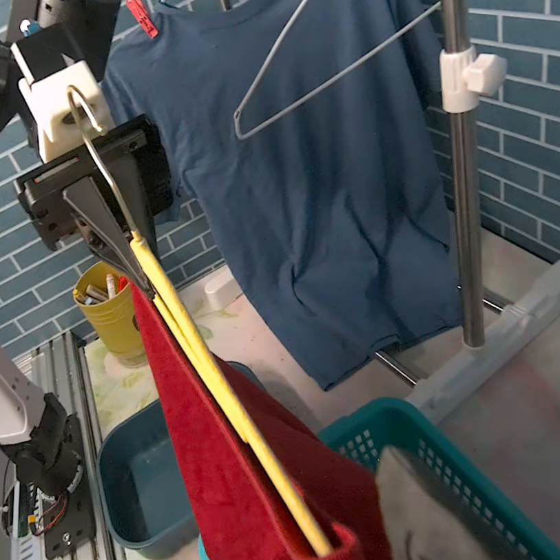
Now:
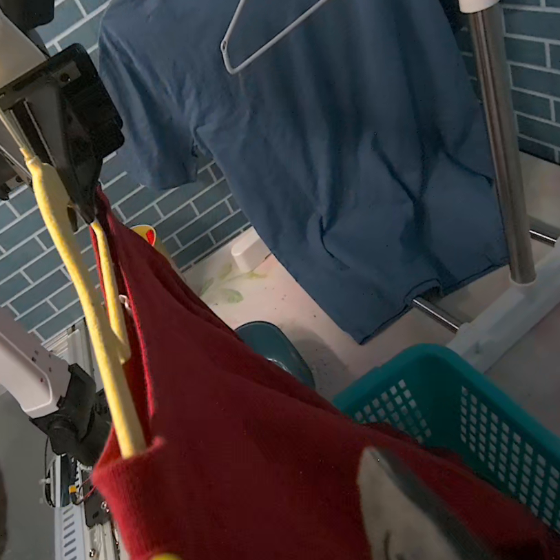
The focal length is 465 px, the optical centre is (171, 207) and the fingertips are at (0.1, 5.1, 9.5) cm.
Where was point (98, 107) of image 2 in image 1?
[156, 172]
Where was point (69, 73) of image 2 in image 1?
[137, 141]
